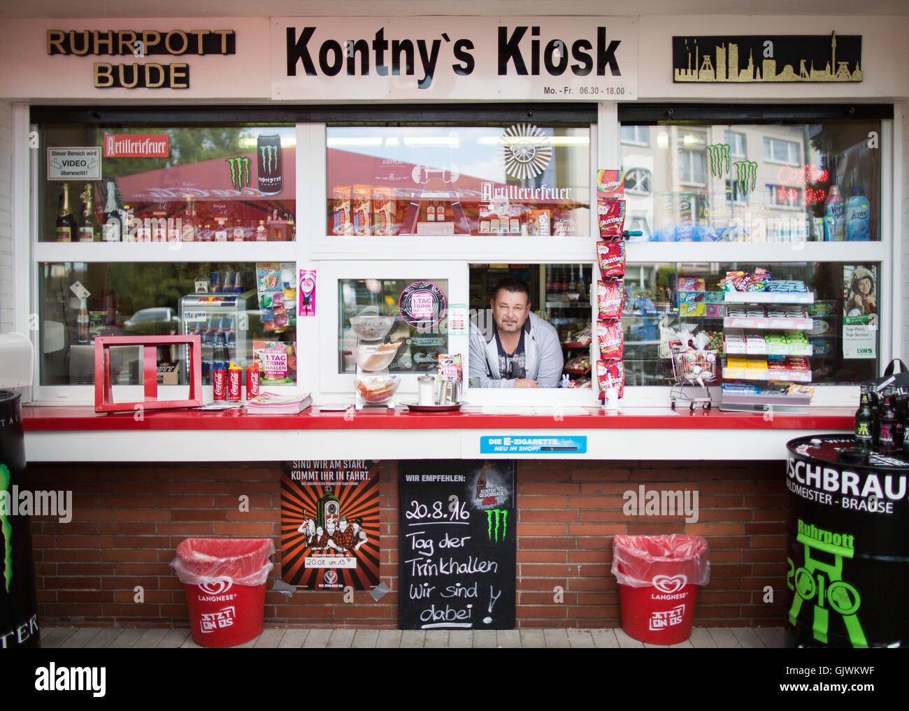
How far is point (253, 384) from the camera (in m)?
3.803
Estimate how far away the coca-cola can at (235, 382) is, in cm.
381.6
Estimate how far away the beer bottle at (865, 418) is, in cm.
305.5
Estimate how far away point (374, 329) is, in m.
3.781
